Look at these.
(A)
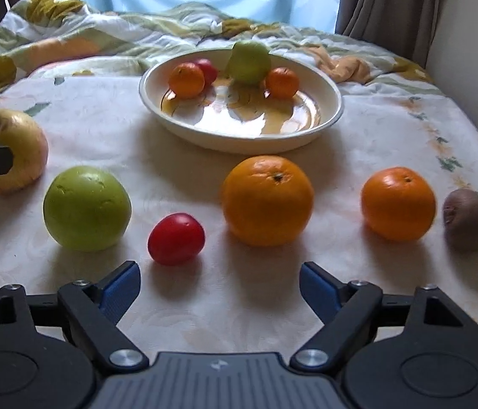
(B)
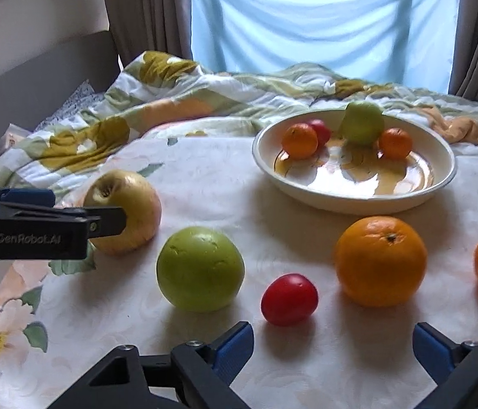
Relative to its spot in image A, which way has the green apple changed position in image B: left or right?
Right.
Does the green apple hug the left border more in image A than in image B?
Yes.
